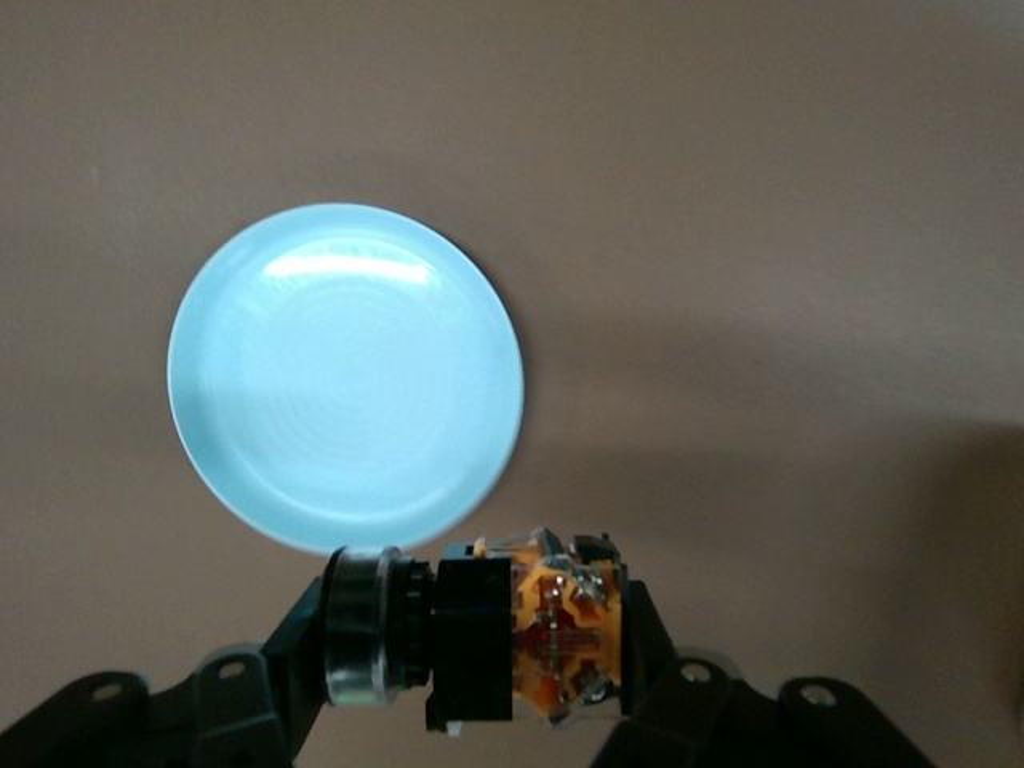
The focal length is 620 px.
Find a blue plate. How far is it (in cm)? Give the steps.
Location: (346, 364)
Edge pixels: (170, 390), (521, 363)
Size in the image = sqrt((521 - 170)^2 + (390 - 363)^2) = 352 px
Actual size ≈ 18.3 cm
Depth = focal length * actual size / size in the image = 620 * 18.3 / 352 = 32.2 cm
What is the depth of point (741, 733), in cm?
10.3
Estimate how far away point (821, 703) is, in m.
0.100
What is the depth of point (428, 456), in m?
0.342
